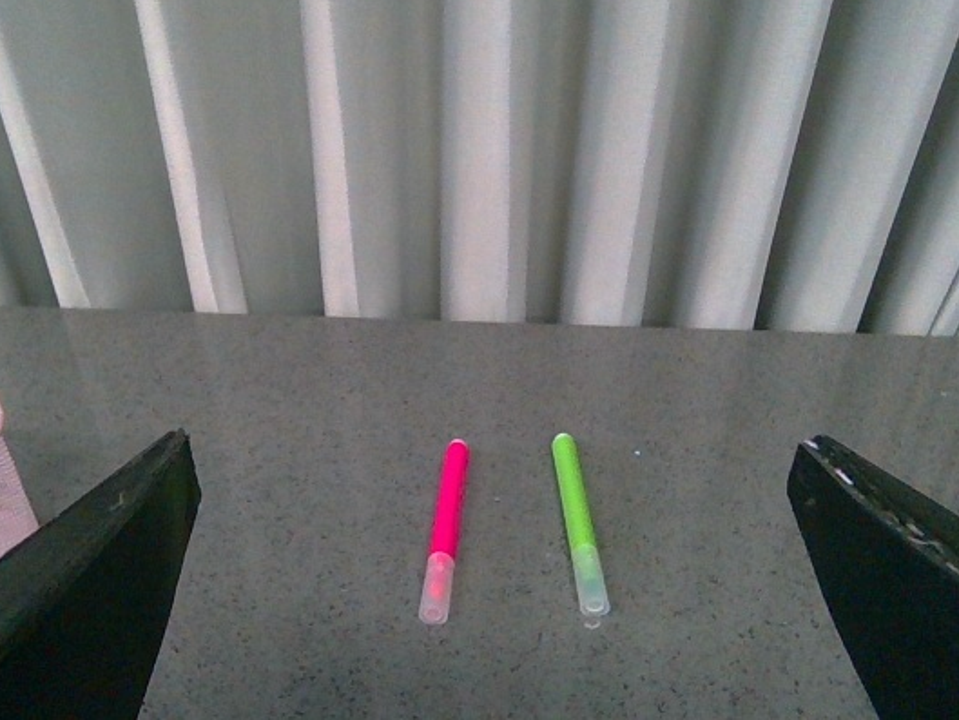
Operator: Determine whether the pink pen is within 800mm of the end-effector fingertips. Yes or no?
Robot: yes
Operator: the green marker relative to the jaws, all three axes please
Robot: 83mm right; 261mm down; 228mm forward
